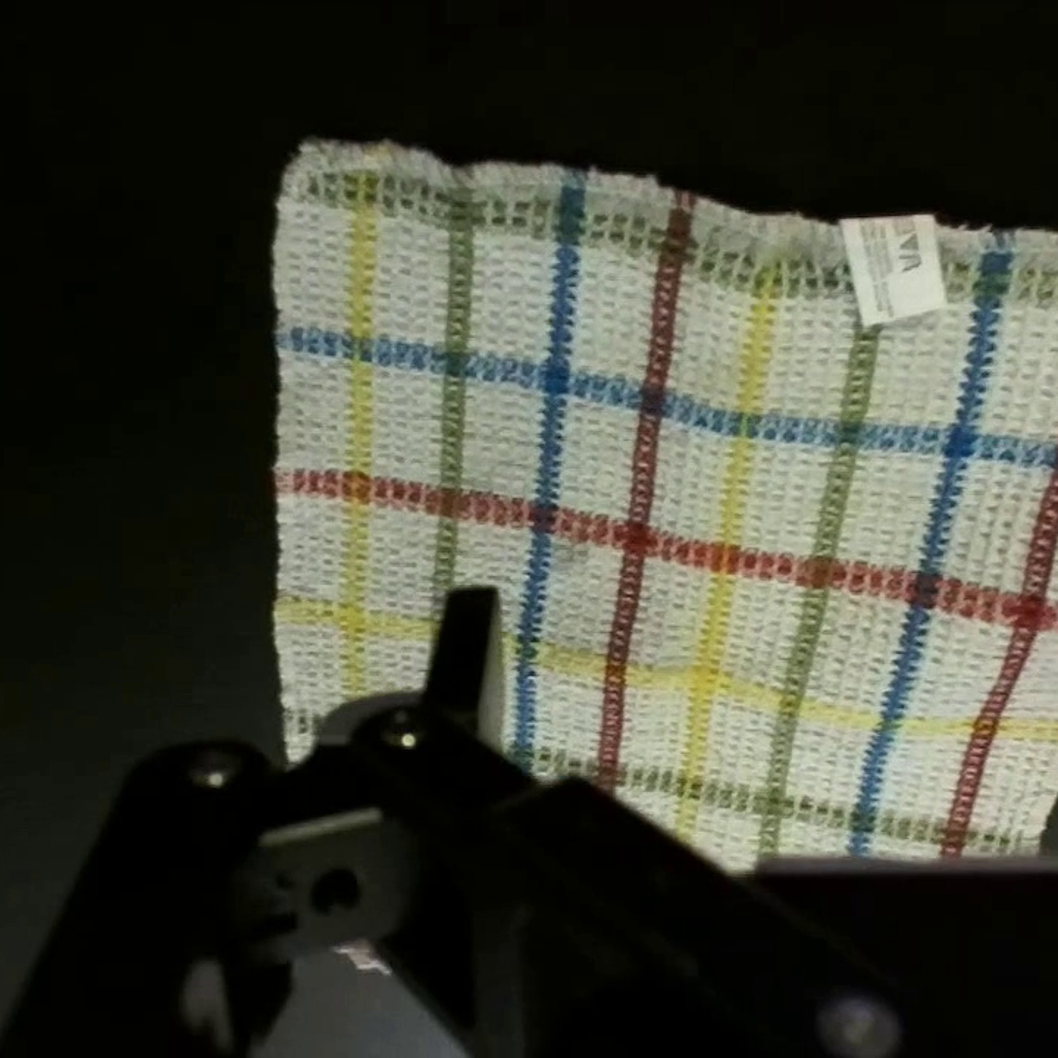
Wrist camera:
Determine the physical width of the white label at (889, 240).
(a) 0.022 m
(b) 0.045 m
a
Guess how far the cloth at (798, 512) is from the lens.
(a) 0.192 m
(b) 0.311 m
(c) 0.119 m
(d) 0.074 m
b
